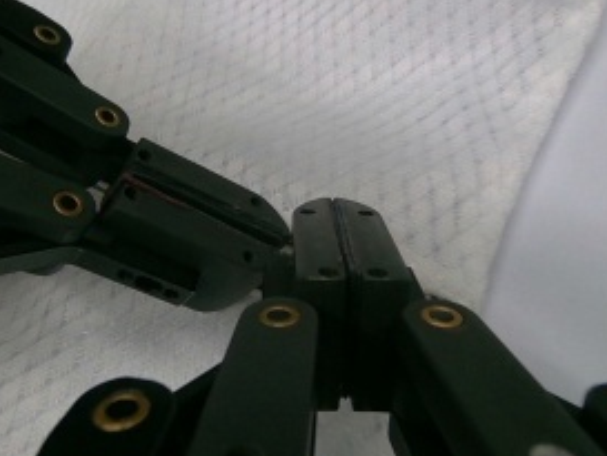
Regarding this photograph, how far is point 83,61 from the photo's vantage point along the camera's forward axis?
0.586 ft

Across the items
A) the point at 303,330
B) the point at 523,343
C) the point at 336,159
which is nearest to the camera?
the point at 303,330

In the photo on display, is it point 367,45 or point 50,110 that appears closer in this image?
point 50,110

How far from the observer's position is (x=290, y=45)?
0.16 m

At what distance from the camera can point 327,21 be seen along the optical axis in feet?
0.54

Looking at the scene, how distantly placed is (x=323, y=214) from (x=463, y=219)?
4.2 centimetres

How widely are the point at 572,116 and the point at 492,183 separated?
1.28 inches

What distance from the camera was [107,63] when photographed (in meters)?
0.18

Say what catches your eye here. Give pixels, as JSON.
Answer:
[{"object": "mesh", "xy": [354, 78]}]

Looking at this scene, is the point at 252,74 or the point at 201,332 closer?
the point at 201,332

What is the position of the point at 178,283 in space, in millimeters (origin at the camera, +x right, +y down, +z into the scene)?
(-23, 10, 88)

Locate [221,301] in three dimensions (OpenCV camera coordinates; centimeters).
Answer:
(-1.6, 1.5, 9.6)

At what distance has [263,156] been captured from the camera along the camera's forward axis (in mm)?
146

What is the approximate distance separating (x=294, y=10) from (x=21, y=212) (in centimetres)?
13.2

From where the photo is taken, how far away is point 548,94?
0.445ft

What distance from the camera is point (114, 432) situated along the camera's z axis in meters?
0.05

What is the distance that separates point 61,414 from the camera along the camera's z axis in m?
0.12
